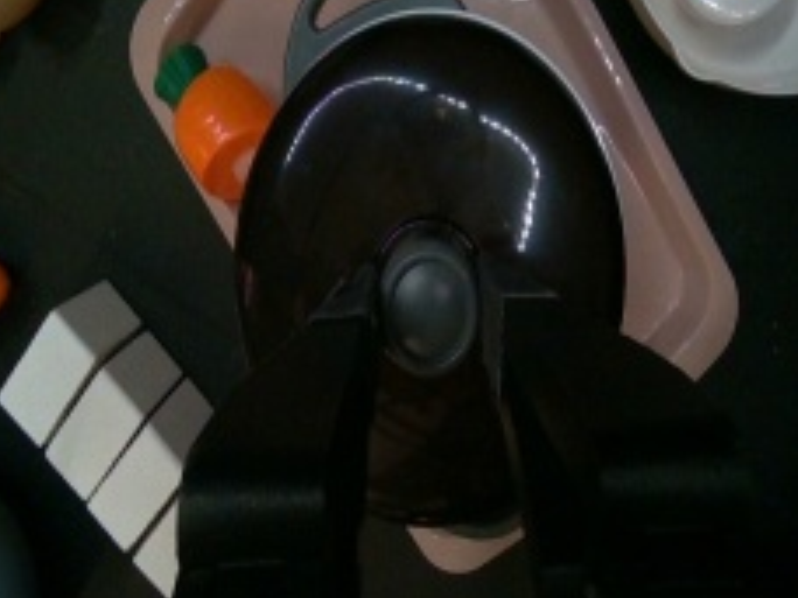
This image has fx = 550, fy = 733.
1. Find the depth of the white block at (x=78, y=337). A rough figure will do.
0.21 meters.
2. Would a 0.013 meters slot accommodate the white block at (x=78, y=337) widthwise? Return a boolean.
False
